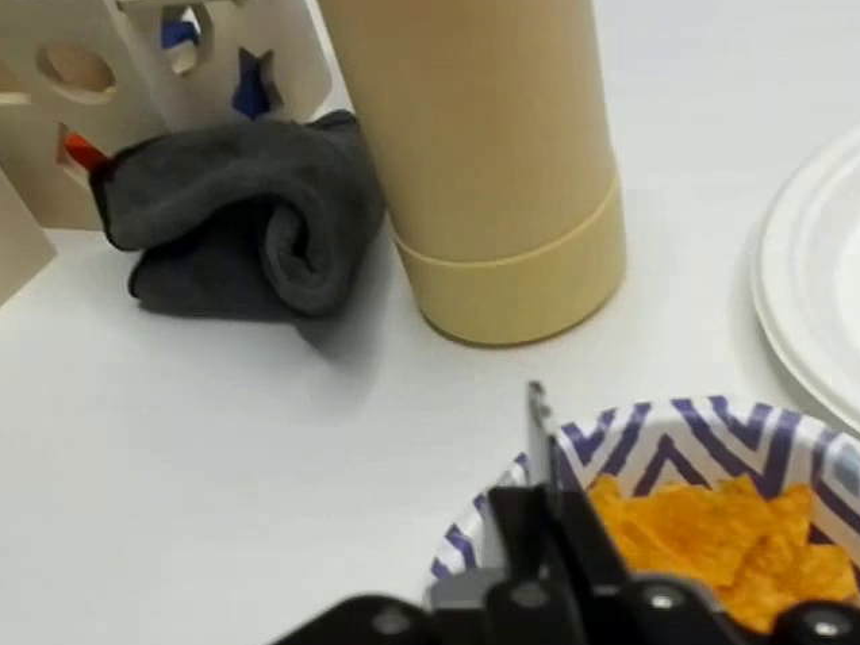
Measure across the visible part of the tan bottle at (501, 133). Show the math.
Real size ≈ 8.4 cm
Edge pixels: (371, 153), (604, 119)
Size in pixels = sqrt((604 - 371)^2 + (153 - 119)^2) = 235 px
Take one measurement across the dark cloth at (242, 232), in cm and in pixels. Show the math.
Real size ≈ 8.8 cm
Edge pixels: (231, 126), (251, 318)
Size in pixels = sqrt((251 - 231)^2 + (318 - 126)^2) = 193 px
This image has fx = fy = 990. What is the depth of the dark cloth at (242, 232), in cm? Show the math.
Distance = focal length * real size / size in pixels = 990 * 8.8 / 193 = 45.1 cm
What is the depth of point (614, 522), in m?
0.315
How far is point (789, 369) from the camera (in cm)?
34.3
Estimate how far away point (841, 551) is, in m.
0.295
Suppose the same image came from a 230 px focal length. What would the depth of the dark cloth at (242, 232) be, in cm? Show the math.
Distance = focal length * real size / size in pixels = 230 * 8.8 / 193 = 10.5 cm
